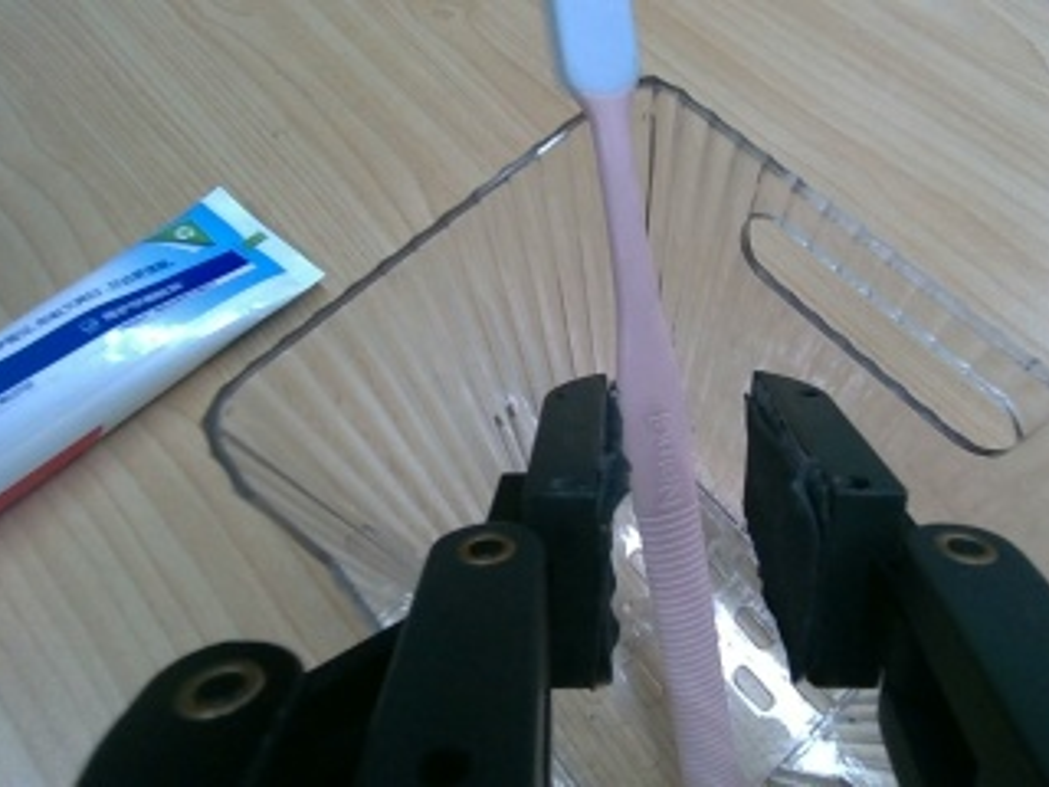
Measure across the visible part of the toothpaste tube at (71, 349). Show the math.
Actual span ≈ 4.0 cm
Opposite edges: (40, 307), (121, 418)
Span in pixels = √((121 − 40)² + (418 − 307)²) = 137 px
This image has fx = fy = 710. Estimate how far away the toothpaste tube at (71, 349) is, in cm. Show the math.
Distance = focal length × actual span / span in pixels = 710 × 4.0 / 137 = 20.7 cm
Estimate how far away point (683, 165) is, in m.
0.124
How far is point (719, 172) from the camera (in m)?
0.118
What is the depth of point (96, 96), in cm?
28.7
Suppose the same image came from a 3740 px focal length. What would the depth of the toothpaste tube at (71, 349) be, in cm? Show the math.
Distance = focal length × actual span / span in pixels = 3740 × 4.0 / 137 = 109.2 cm
